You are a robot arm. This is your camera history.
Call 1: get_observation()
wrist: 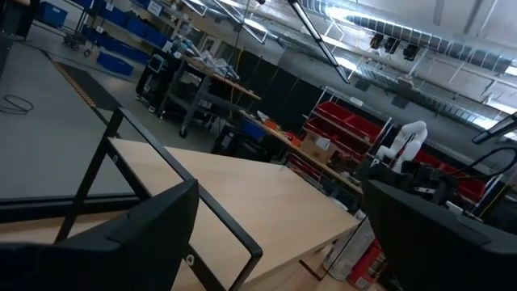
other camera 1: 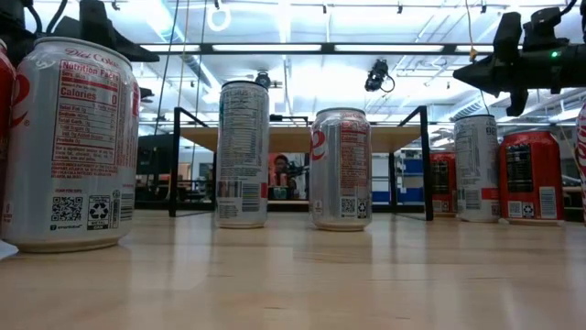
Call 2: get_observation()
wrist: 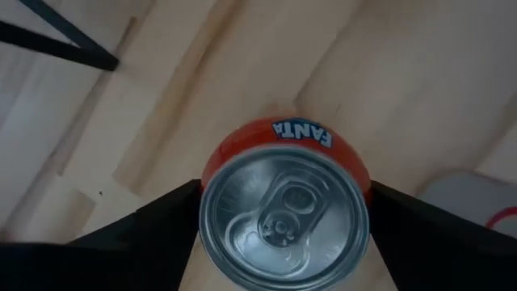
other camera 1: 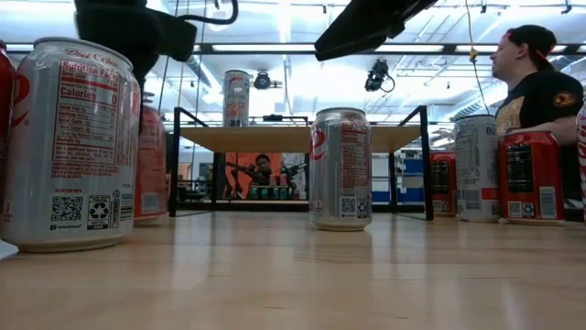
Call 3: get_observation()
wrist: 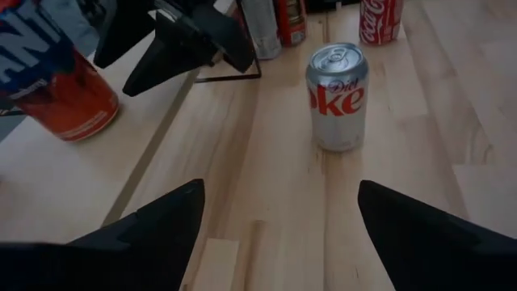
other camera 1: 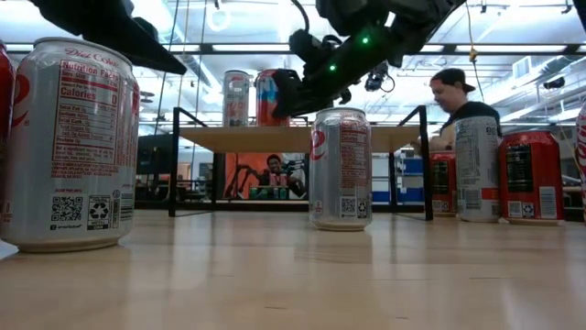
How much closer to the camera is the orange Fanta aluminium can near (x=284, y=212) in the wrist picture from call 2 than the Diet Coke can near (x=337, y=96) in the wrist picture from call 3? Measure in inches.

6.9 in

